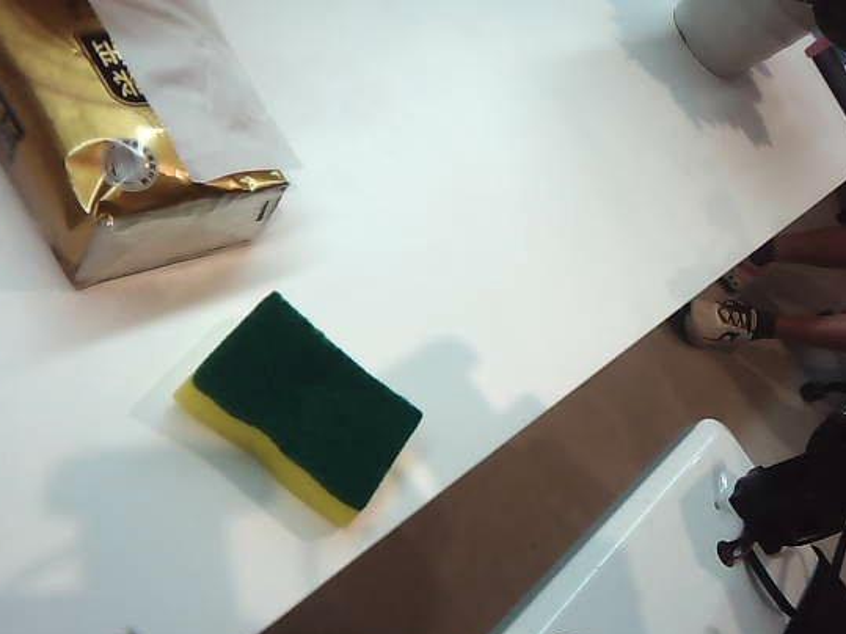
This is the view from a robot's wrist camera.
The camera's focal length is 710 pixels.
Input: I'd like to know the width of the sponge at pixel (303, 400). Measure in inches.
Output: Probably around 2.7 in.
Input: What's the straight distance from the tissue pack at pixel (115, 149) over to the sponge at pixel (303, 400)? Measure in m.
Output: Just about 0.136 m.
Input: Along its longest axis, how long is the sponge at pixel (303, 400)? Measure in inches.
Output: That's around 3.9 in.
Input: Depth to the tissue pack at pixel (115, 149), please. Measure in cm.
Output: The depth is 30.5 cm.
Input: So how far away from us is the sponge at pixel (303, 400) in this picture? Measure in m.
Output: 0.350 m from the camera.
